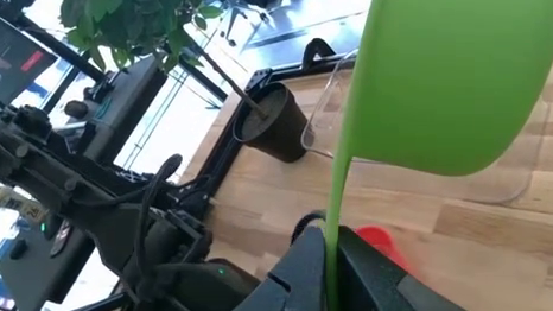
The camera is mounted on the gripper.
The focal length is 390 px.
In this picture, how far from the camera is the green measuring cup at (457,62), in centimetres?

about 9.1 cm

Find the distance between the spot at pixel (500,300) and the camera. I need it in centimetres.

about 34.4 cm

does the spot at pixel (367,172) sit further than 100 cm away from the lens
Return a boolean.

false

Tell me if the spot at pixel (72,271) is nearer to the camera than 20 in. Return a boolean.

false

